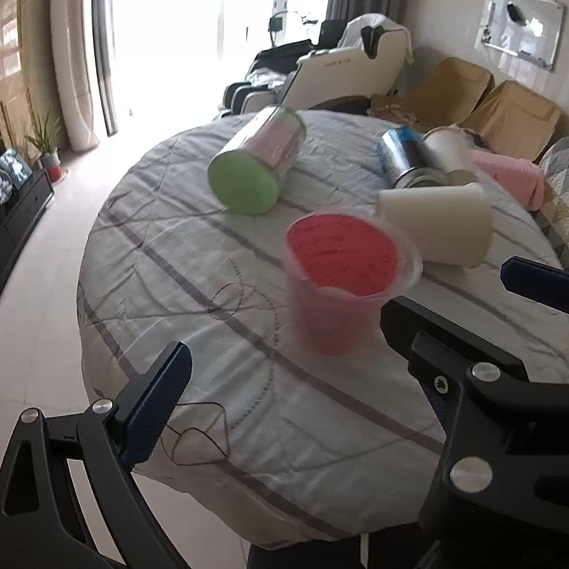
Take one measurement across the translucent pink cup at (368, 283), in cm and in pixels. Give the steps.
Real size: about 6.2 cm
Opposite edges: (286, 283), (414, 283)
Apparent size = 414 - 286 = 128 px
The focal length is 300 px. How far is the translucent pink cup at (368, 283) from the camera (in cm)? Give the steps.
Depth = focal length * real size / apparent size = 300 * 6.2 / 128 = 14.5 cm
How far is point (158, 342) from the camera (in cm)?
16.5
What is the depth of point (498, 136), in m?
1.21
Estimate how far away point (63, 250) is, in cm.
111.9
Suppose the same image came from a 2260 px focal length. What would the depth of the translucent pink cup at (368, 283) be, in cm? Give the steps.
Depth = focal length * real size / apparent size = 2260 * 6.2 / 128 = 109.5 cm
